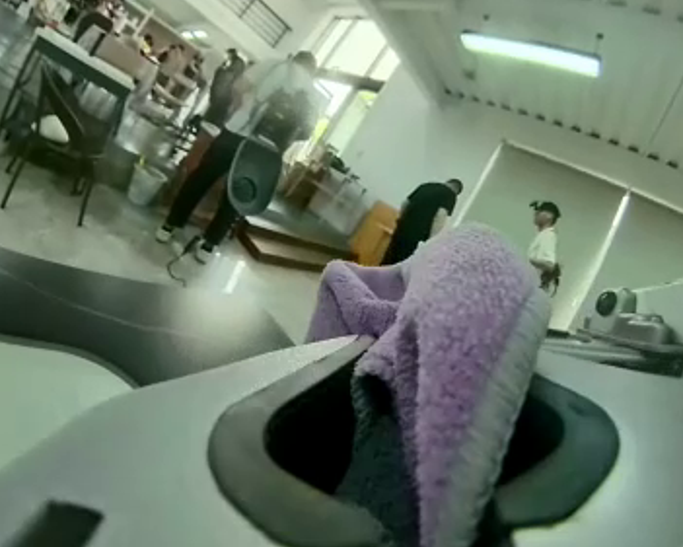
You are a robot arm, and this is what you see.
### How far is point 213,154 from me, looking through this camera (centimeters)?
176 centimeters

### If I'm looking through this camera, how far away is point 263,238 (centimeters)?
276 centimeters

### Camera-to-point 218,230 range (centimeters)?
198 centimeters

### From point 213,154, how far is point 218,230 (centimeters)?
51 centimeters

